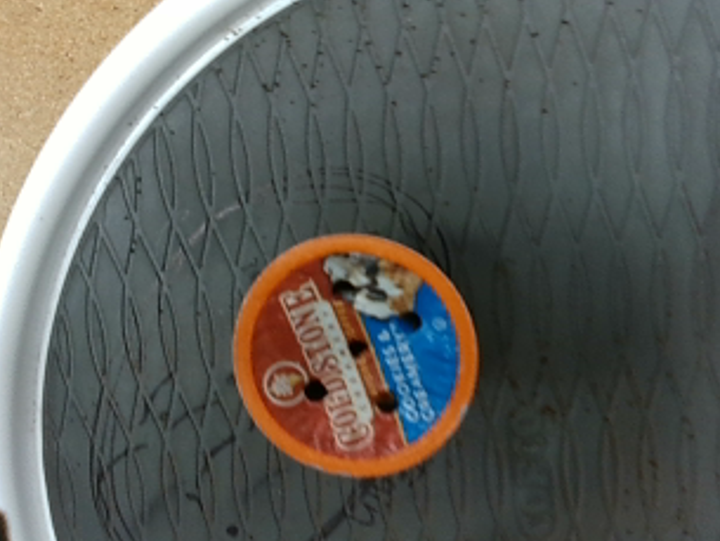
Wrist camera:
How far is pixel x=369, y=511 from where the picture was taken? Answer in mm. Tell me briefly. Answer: Pixel x=369, y=511 sits about 199 mm away.
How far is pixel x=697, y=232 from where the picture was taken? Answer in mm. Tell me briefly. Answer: Pixel x=697, y=232 sits about 177 mm away.
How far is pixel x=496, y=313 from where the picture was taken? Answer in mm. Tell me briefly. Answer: Pixel x=496, y=313 sits about 187 mm away.
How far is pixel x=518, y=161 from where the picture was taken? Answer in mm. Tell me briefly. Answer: Pixel x=518, y=161 sits about 181 mm away.
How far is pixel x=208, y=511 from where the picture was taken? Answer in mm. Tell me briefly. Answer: Pixel x=208, y=511 sits about 204 mm away.
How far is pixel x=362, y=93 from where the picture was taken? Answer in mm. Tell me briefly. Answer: Pixel x=362, y=93 sits about 183 mm away.
